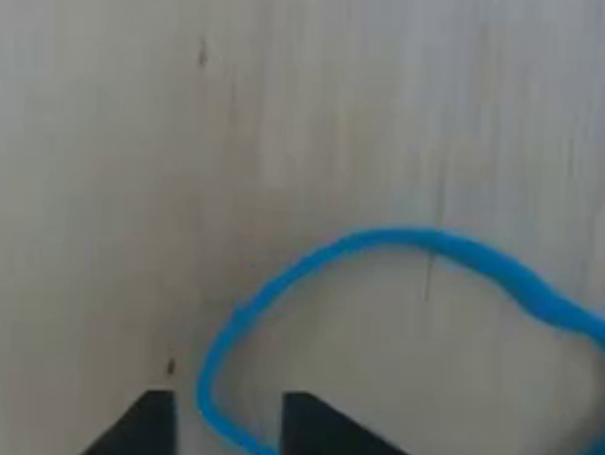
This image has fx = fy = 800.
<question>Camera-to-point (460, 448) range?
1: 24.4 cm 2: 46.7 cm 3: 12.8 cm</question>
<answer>3</answer>
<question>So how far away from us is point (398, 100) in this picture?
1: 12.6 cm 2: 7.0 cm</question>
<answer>1</answer>
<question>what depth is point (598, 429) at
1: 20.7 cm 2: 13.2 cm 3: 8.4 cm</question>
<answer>2</answer>
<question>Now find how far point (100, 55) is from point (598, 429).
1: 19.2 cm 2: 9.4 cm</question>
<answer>2</answer>
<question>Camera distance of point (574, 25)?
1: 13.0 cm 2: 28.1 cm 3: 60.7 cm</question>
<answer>1</answer>
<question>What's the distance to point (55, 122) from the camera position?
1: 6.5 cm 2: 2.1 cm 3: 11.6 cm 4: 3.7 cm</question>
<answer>3</answer>
